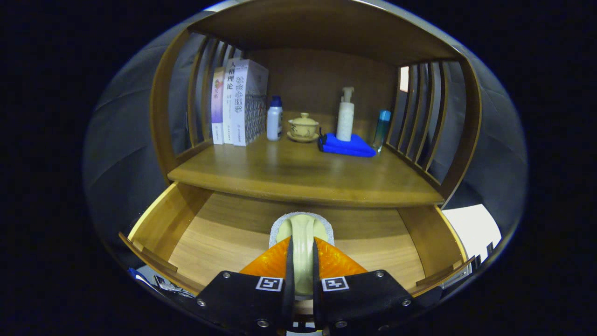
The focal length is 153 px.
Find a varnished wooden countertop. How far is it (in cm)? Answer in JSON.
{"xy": [298, 172], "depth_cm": 25.8}
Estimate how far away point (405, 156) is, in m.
0.354
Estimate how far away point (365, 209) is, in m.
0.340
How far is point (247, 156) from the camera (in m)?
0.301
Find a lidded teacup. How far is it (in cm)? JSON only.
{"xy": [303, 126], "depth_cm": 36.3}
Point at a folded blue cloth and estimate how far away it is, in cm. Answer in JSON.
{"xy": [347, 145], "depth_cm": 35.9}
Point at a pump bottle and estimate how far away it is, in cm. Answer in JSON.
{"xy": [345, 116], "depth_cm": 38.2}
